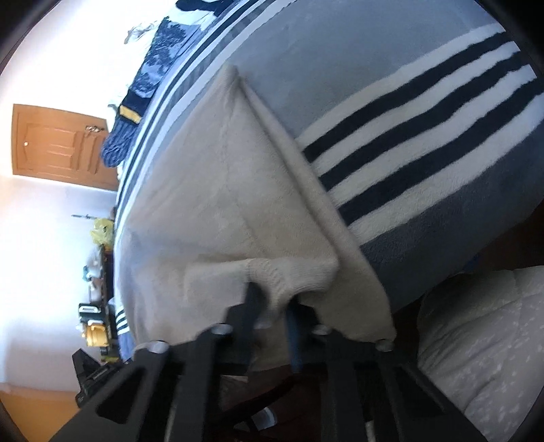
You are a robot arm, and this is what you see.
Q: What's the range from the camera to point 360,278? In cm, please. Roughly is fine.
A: 10 centimeters
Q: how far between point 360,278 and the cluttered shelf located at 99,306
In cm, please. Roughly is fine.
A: 175 centimeters
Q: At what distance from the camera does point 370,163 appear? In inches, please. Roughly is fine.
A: 4 inches
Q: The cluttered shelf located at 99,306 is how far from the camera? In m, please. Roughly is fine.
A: 1.11 meters
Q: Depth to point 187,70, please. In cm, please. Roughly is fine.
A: 38 centimeters
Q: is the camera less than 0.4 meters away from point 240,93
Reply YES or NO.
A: YES
